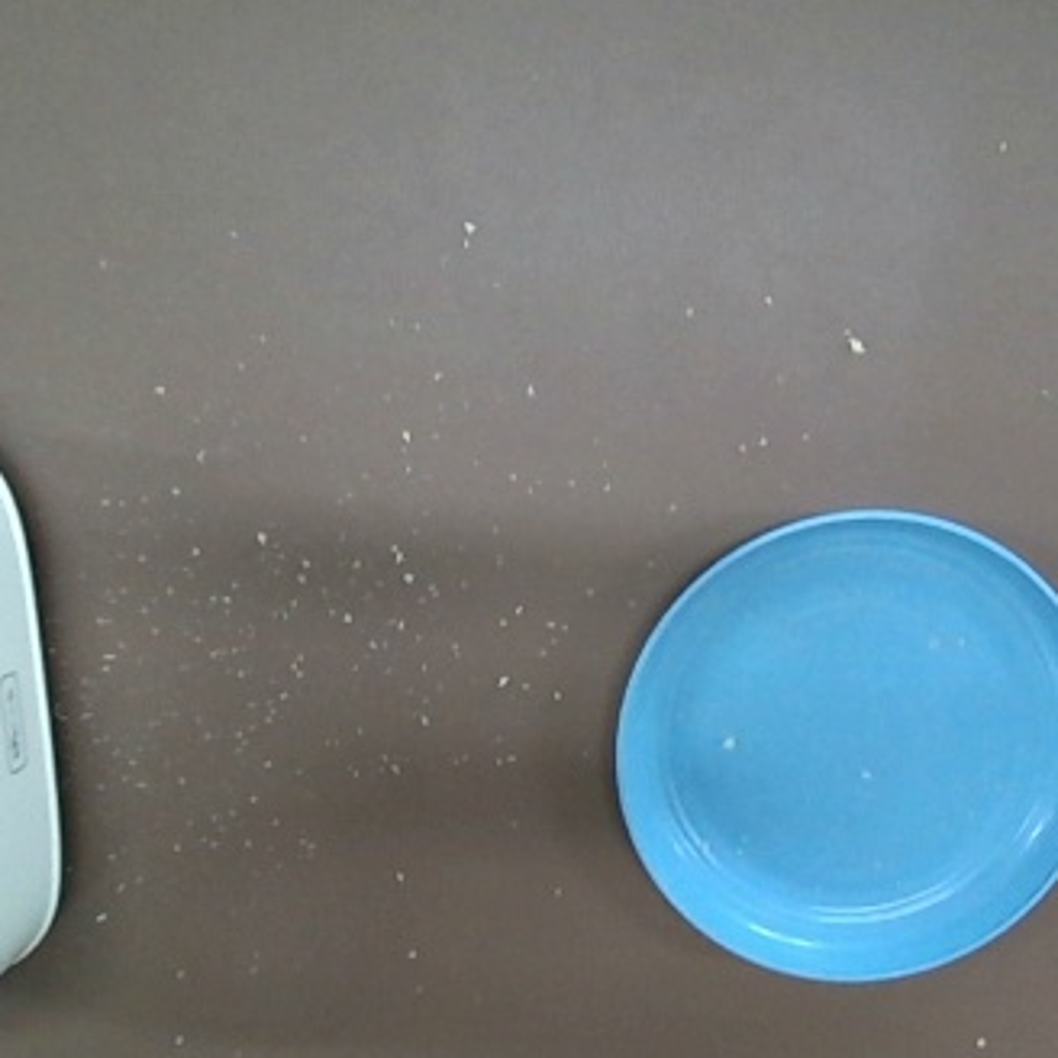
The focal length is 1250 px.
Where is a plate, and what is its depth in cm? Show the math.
Pixel: (862, 711)
Endpoints: (861, 511), (861, 978)
Span in the image = 978 − 511 = 467 px
Physical span ≈ 19.7 cm
Distance = focal length × physical span ÷ span in the image = 1250 × 19.7 ÷ 467 = 52.7 cm
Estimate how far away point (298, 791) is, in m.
0.518
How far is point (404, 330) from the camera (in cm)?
48.1
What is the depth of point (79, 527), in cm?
48.9
